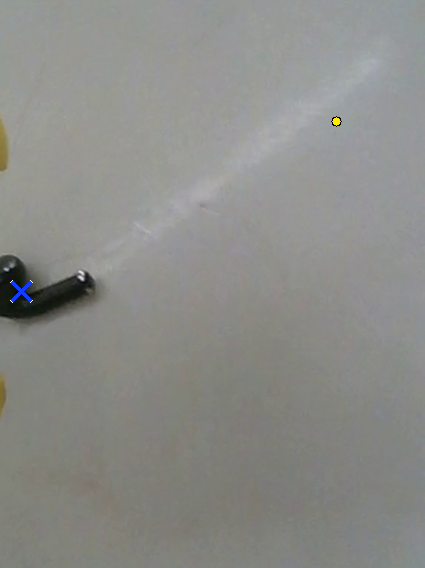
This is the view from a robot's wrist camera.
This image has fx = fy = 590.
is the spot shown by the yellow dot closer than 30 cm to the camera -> yes
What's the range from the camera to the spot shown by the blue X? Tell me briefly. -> The depth is 15.5 cm.
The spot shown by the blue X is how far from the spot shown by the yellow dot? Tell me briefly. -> It comes to 9.2 cm.
